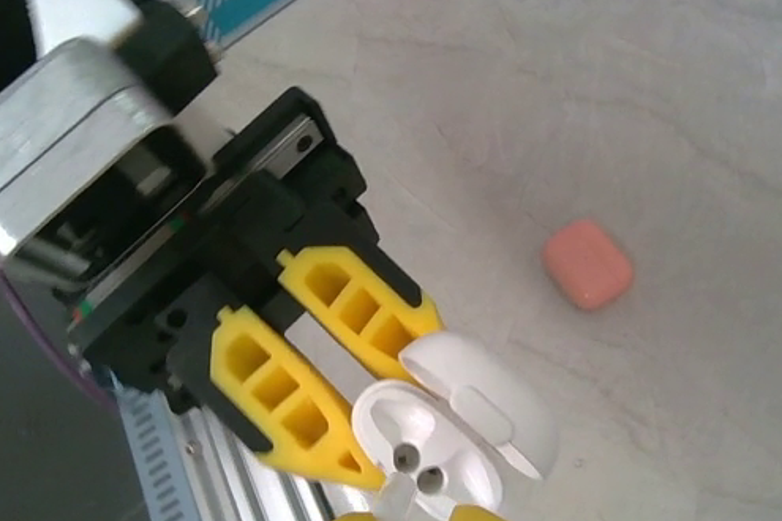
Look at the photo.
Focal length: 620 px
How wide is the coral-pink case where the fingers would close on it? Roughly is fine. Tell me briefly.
6 cm, roughly.

